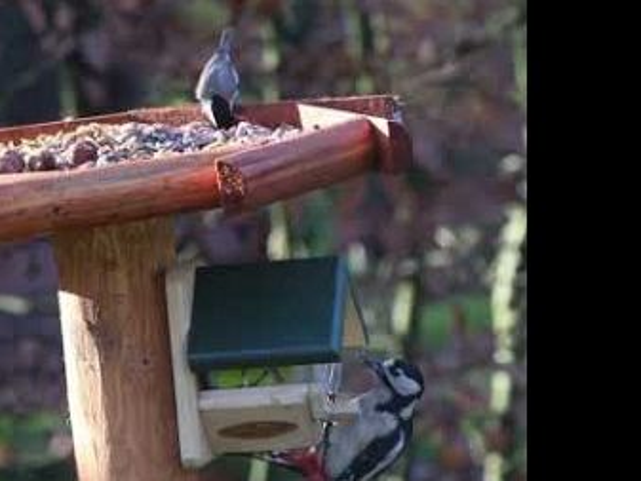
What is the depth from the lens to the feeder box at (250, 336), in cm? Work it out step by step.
Opposite edges: (267, 261), (266, 451)
True span parallel to the image plane ~ 22.9 cm
Apparent span = sqrt((267 - 266)**2 + (451 - 261)**2) = 190 px
Focal length ~ 10220 px
Distance from the camera = focal length * true span / apparent span = 10220 * 22.9 / 190 = 1231.8 cm
